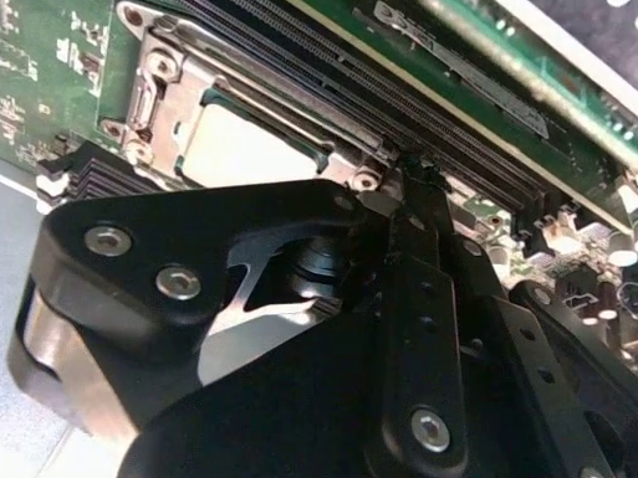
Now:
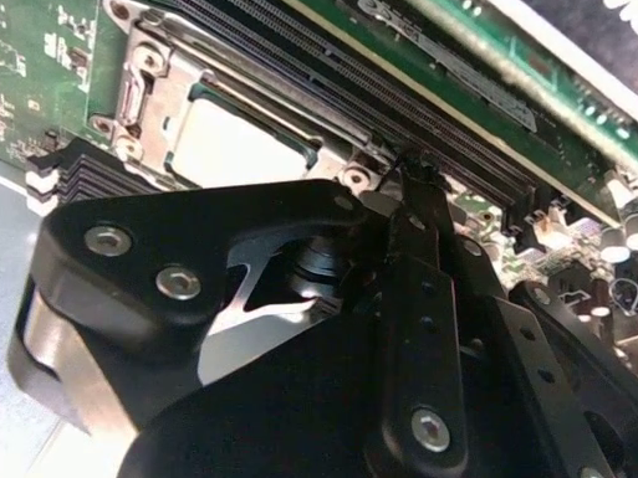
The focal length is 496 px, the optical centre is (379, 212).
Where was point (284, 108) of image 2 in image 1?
[294, 113]
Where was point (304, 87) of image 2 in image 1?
[315, 92]
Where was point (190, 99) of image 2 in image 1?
[202, 105]
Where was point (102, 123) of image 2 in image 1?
[112, 127]
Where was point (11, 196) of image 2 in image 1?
[21, 199]
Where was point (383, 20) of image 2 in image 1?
[399, 29]
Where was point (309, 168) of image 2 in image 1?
[319, 172]
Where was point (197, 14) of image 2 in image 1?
[210, 20]
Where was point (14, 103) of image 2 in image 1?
[25, 107]
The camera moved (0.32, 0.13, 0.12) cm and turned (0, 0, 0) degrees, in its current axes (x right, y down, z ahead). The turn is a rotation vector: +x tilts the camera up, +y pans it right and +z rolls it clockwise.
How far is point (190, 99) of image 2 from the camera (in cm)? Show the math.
In image 1: (202, 105)
Lens distortion: small
Without the rotation = (202, 105) rotated by (0, 0, 0) degrees = (202, 105)
Disparity in x = 202 - 190 = 12 px
Pixels from centre = 202 - 379 = -177 px
Depth = (focal length * move right - pixels from centre * move ahead) / disparity = (496 * 0.32 - (-177) * 0.12) / 12 = (158.72 - (-21.24)) / 12 = 179.96 / 12 = 15.0 cm
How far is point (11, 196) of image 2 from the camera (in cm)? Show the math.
In image 1: (21, 199)
Lens distortion: small
Without the rotation = (21, 199) rotated by (0, 0, 0) degrees = (21, 199)
Disparity in x = 21 - 11 = 10 px
Pixels from centre = 21 - 379 = -358 px
Depth = (focal length * move right - pixels from centre * move ahead) / disparity = (496 * 0.32 - (-358) * 0.12) / 10 = (158.72 - (-42.96)) / 10 = 201.68 / 10 = 20.2 cm
